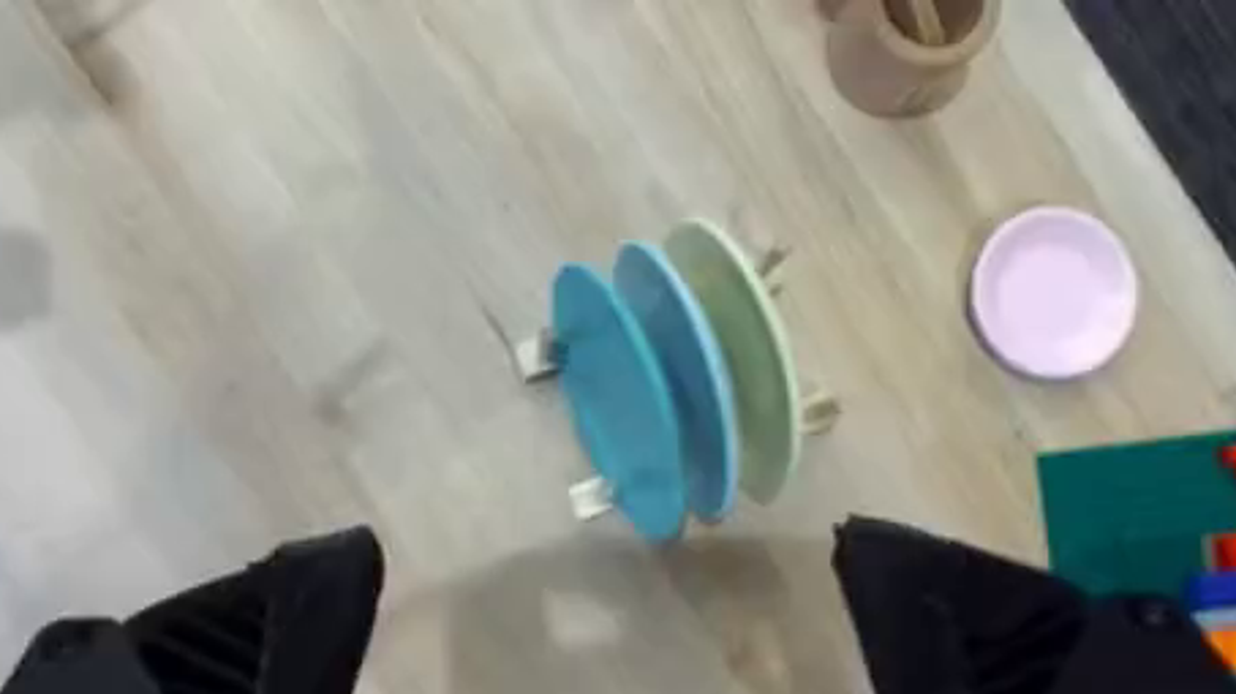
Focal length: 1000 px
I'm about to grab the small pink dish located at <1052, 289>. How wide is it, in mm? 82 millimetres, roughly.
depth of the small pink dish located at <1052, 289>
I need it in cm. Maybe 46.8 centimetres.
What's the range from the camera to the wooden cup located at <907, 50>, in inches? It's about 16.3 inches away.
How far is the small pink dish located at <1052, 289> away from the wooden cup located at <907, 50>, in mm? The distance is about 134 millimetres.
